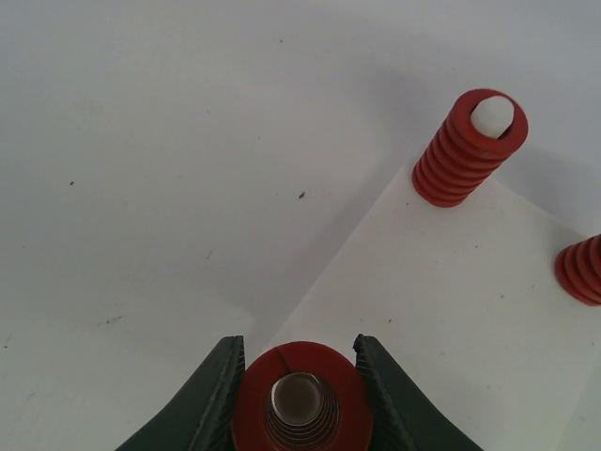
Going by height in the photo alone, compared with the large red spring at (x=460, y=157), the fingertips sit lower.
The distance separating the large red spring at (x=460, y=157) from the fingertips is 10.5 cm.
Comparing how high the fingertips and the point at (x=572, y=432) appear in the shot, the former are higher.
